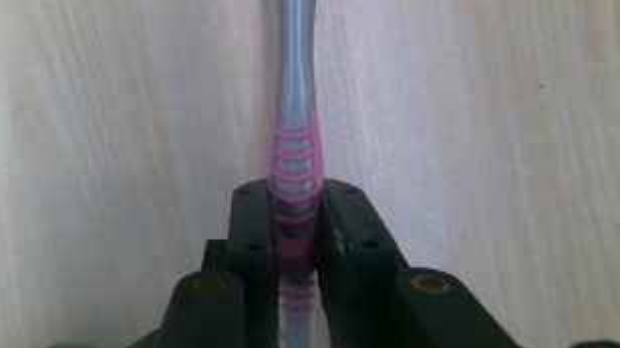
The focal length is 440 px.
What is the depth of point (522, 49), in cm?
11.6
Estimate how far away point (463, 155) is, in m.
0.120
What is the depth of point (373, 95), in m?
0.118
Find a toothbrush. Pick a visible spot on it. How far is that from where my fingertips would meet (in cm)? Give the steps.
Where the fingertips would meet: at (291, 224), depth: about 11.2 cm
Toothbrush: at (296, 153), depth: about 9.1 cm
Ahead = object depth - fingertip depth = 9.1 - 11.2 = -2.1 cm
Right of the fingertips: about -0.1 cm
Down from the fingertips: about -1.6 cm
Distance = sqrt(ahead^2 + right^2 + down^2) = sqrt((-2.1)^2 + (-0.1)^2 + (-1.6)^2) = 2.6 cm
